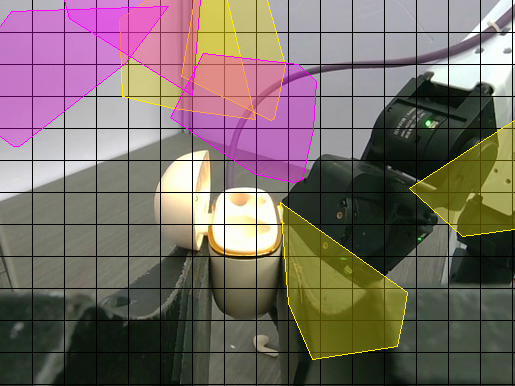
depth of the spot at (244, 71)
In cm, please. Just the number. 90.2
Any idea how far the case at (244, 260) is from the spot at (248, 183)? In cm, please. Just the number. 67.6
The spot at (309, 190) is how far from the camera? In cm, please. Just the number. 24.6
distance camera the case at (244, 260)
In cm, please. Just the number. 10.3
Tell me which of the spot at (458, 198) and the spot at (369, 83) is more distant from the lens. spot at (369, 83)
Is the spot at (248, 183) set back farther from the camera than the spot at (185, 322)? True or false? true
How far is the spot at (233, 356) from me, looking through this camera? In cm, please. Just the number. 40.0
